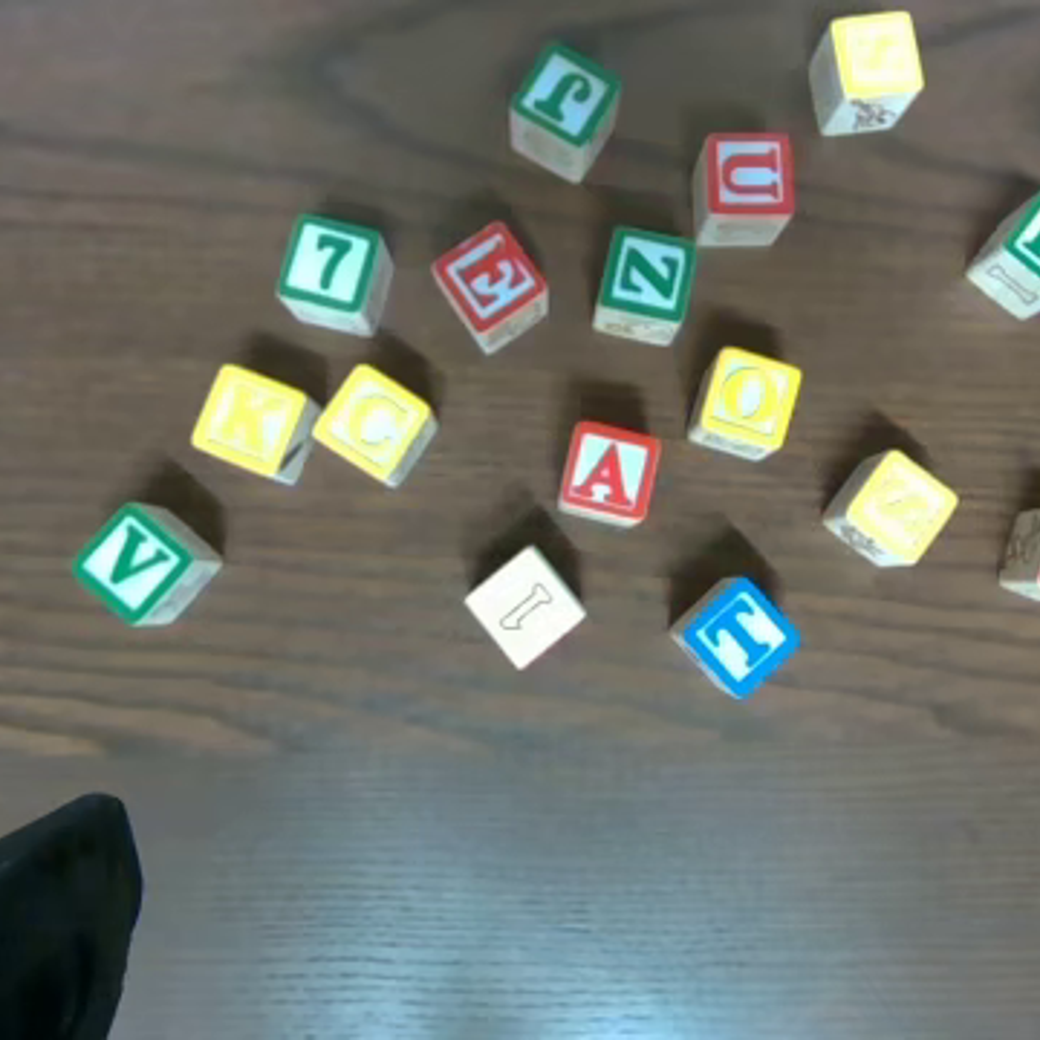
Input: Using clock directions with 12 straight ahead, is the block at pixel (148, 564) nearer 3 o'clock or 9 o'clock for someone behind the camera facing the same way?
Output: 9 o'clock
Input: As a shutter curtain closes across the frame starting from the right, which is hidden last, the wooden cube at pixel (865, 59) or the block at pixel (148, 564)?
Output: The block
